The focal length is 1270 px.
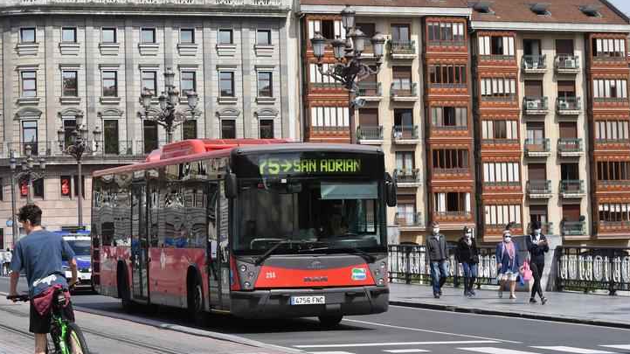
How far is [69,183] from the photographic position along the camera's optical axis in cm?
7598

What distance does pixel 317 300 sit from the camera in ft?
61.7

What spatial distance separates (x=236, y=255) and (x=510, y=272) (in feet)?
33.3

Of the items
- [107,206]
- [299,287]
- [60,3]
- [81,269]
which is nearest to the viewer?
[299,287]

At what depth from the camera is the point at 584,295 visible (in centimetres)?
2794

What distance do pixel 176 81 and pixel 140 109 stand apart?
281 centimetres

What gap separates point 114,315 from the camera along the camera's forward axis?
2465cm

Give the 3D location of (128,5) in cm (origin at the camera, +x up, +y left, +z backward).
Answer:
(1030, 1125, -7637)

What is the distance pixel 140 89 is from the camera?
3051 inches

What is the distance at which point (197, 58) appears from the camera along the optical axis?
3076 inches

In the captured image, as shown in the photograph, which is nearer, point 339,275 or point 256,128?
point 339,275

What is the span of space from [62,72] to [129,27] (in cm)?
490

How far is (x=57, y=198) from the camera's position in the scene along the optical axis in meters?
75.7

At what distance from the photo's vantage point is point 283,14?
79.1 metres

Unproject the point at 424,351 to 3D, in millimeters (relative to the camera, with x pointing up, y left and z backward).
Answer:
(-2129, -1331, -15469)

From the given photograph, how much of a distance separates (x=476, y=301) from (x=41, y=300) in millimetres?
17263

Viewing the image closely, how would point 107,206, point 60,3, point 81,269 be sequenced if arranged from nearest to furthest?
point 107,206 → point 81,269 → point 60,3

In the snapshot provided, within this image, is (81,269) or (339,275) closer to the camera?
(339,275)

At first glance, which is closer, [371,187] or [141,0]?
[371,187]

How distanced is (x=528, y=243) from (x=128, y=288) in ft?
26.8

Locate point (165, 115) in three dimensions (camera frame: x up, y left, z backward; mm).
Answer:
(1900, 4642, -39432)

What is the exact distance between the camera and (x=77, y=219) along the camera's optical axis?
76.5m

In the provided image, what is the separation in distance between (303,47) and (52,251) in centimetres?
6941
